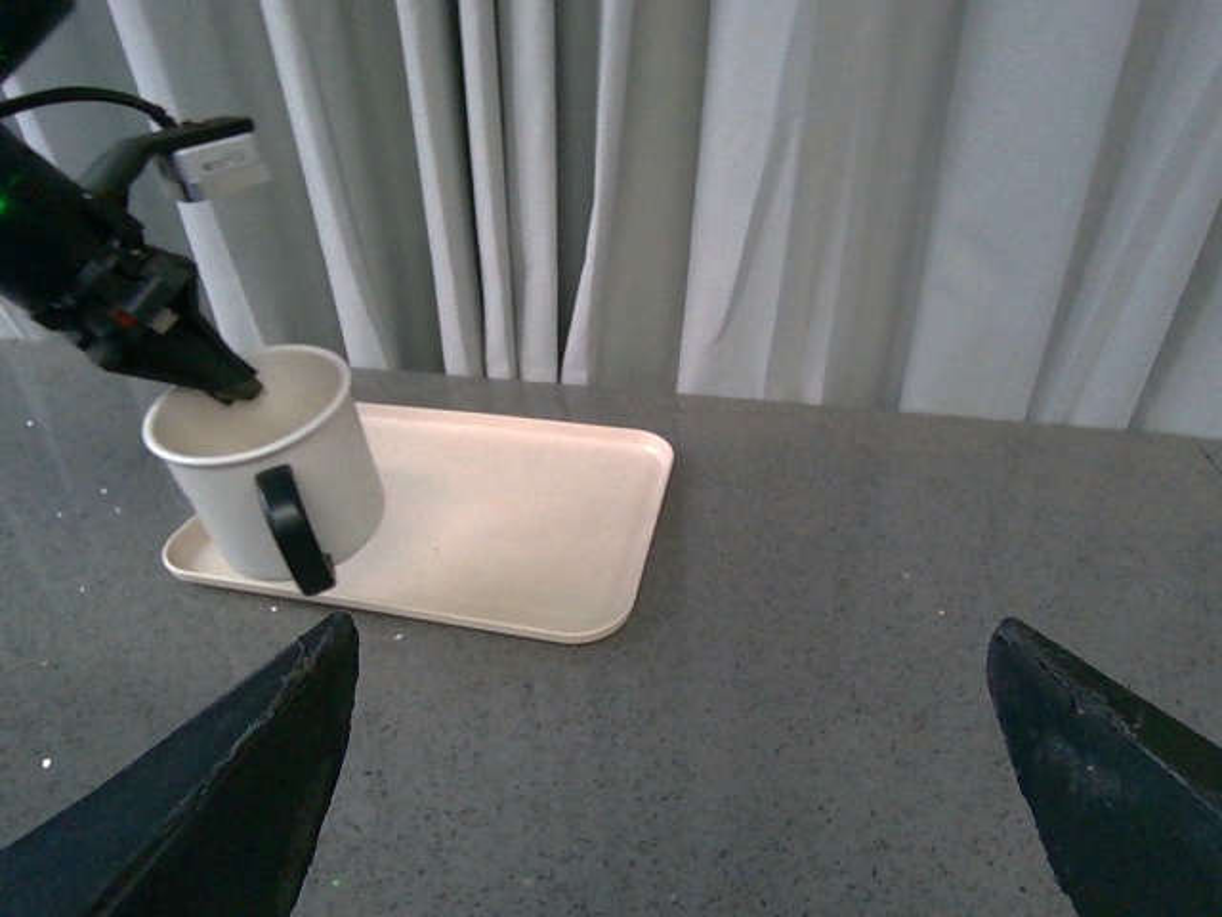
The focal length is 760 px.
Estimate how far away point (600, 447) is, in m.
0.603
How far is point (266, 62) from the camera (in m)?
0.614
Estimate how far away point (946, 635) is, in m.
0.431
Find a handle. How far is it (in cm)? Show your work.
Pixel: (312, 568)
Endpoints: (268, 471), (321, 591)
Apparent span = √((321 − 268)² + (591 − 471)²) = 131 px
Actual span ≈ 6.4 cm
Depth = focal length × actual span / apparent span = 760 × 6.4 / 131 = 37.1 cm
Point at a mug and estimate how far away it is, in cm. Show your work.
Pixel: (273, 469)
Endpoints: (196, 513), (363, 436)
Apparent span = √((363 − 196)² + (513 − 436)²) = 184 px
Actual span ≈ 8.9 cm
Depth = focal length × actual span / apparent span = 760 × 8.9 / 184 = 36.8 cm
